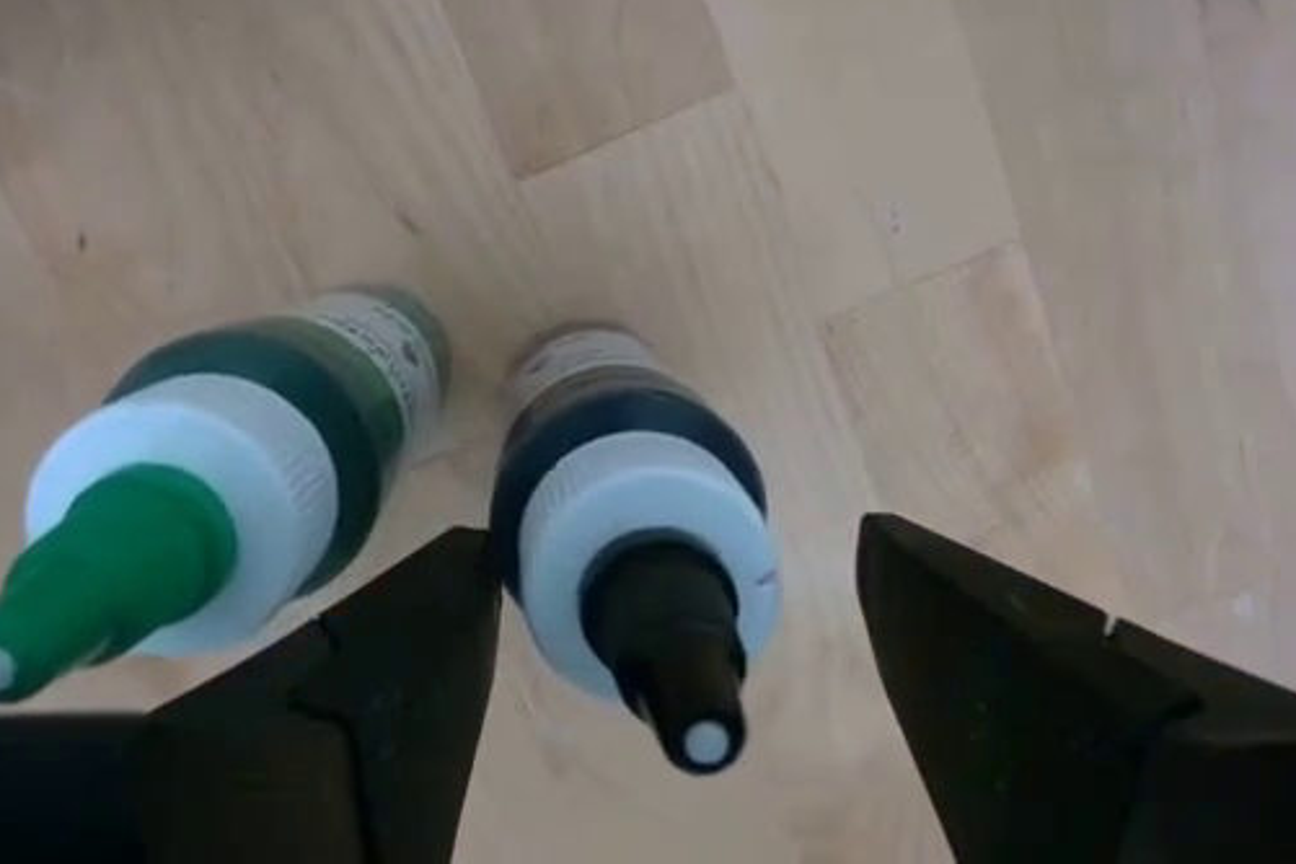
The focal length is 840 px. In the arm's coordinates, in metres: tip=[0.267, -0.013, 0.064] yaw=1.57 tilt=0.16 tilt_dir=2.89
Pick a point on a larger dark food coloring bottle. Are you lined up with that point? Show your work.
Larger dark food coloring bottle: pixel (635, 544)
Where the gripper would land: (682, 543)
Gap right in the image ≈ -0.008 m
Gap up in the image ≈ 0.010 m
Image right, in the arm's axes = (cos(yaw), sin(yaw)) = (cos(1.57), sin(1.57)) = (0.001, 1.000)
Image up, in the arm's axes = (-sin(yaw), cos(yaw)) = (-1.000, 0.001)
Move = gap right × image right + gap up × image up = -0.008 × (0.001, 1.000) + 0.010 × (-1.000, 0.001) = (-0.010, -0.008) m
New position = tip + move = (0.267, -0.013) + (-0.010, -0.008) = (0.257, -0.021) m
Distance to move = √((-0.010)² + (-0.008)²) = 0.013 m
Lined up (within 0.02 m)? 0.013 < 0.02, so yes
